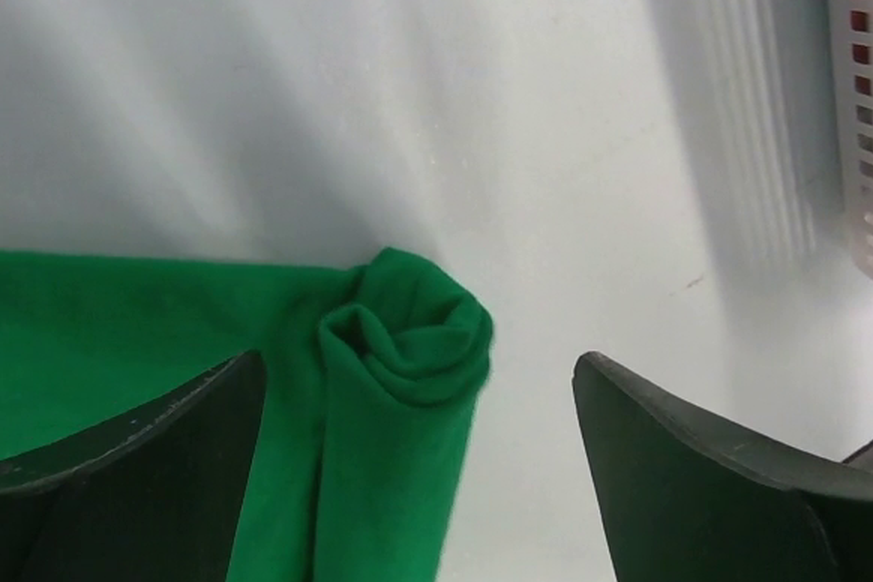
The off-center distance of the green cloth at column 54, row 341 from the gripper centerline is 0.097m left.
From the viewpoint of this photo, the green cloth is 0.154m away.
